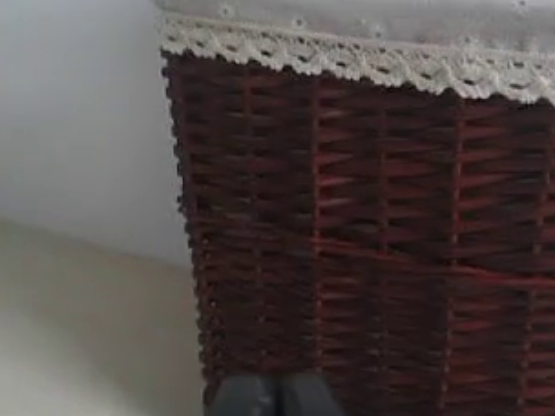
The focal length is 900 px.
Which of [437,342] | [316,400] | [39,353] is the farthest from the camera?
[39,353]

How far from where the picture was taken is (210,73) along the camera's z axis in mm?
470

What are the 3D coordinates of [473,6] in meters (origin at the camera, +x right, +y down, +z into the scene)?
(0.086, -0.089, 0.394)

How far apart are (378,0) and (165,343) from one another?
0.431 metres

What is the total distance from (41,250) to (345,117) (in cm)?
52.7

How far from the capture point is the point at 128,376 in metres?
0.719

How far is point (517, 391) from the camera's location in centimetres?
50.0

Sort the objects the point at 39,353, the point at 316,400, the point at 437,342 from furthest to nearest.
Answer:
the point at 39,353 > the point at 437,342 > the point at 316,400

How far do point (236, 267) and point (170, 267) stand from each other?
342 millimetres

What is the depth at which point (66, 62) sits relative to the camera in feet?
2.537

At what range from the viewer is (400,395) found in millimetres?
535

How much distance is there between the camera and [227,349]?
575 mm

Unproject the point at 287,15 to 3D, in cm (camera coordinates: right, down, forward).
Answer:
(0.5, -9.3, 43.0)

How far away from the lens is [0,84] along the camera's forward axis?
816 mm

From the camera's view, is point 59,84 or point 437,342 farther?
point 59,84

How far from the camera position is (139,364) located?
2.408 ft

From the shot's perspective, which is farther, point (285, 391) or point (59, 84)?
point (59, 84)

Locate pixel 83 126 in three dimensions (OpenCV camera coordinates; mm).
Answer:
(-174, -73, 804)

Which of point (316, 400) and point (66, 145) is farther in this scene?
point (66, 145)

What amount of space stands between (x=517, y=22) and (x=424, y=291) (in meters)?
0.162

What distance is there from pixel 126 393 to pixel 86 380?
37 millimetres

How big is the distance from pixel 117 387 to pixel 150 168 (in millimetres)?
198

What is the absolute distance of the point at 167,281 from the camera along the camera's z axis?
84.5cm
